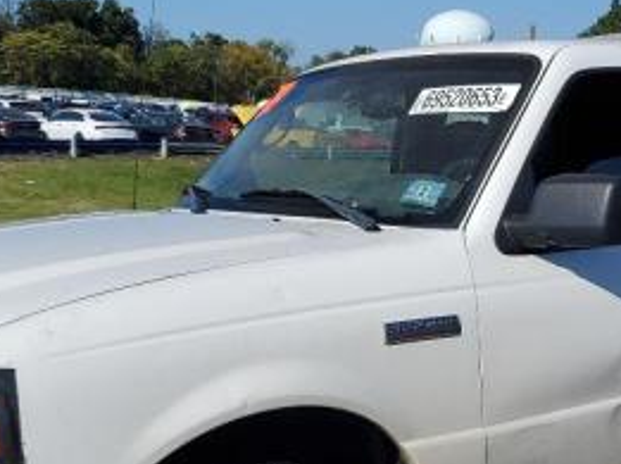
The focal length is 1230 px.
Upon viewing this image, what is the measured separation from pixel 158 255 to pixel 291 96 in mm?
1558

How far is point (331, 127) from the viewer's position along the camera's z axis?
14.2 ft

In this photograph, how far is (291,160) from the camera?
14.1ft

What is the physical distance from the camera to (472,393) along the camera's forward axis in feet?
11.1

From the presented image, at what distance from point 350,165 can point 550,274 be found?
0.84 m

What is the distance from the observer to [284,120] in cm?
458

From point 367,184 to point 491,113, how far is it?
0.44 m

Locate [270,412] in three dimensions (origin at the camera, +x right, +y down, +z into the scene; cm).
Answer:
(-10, 46, 309)

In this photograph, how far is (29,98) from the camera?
67.1 meters

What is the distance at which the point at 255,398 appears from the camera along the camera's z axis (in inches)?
117

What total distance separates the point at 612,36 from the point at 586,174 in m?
2.02

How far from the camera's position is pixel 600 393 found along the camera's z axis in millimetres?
3670

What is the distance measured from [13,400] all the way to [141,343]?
1.04 ft

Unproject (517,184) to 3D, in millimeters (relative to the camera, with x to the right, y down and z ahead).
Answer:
(606, -139, 3597)

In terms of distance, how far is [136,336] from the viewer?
2.87 meters

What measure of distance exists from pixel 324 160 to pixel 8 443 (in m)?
1.77

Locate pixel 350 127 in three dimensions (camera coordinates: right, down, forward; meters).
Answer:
(0.14, -0.35, 4.25)

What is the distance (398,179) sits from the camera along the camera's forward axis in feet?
12.4
